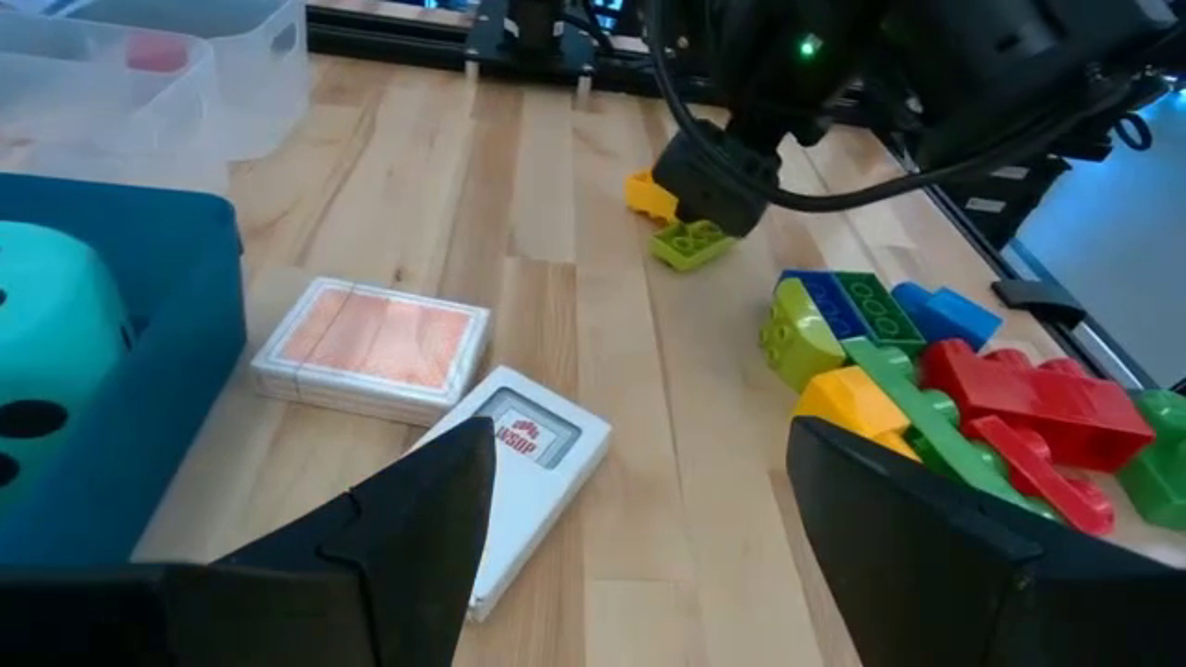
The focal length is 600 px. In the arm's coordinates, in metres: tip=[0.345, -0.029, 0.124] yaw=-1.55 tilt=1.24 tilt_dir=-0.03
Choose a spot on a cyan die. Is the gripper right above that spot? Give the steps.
Cyan die: pixel (63, 315)
Going straight down, the gripper lands: below the image
Error right in the image ≈ -0.170 m
Error up in the image ≈ 0.074 m
Image right, in the arm's axes = (cos(yaw), sin(yaw)) = (cos(-1.55), sin(-1.55)) = (0.021, -1.000)
Image up, in the arm's axes = (-sin(yaw), cos(yaw)) = (1.000, 0.021)
Move = error right · image right + error up · image up = -0.170 · (0.021, -1.000) + 0.074 · (1.000, 0.021) = (0.070, 0.172) m
Goal = tip + move = (0.345, -0.029) + (0.070, 0.172) = (0.415, 0.143) m
Length of the move = √(0.070² + 0.172²) = 0.186 m
Lined up (within 0.02 m)? 0.186 ≥ 0.02, so no
